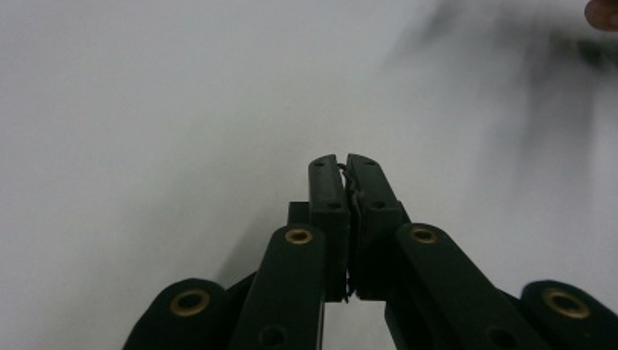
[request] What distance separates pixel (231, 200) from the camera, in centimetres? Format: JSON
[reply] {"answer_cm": 15.4}
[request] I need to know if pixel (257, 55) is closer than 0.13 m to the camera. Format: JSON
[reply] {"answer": false}
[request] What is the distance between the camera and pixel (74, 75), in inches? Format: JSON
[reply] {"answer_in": 7.2}
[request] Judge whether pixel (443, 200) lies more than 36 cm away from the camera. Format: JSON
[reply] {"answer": false}
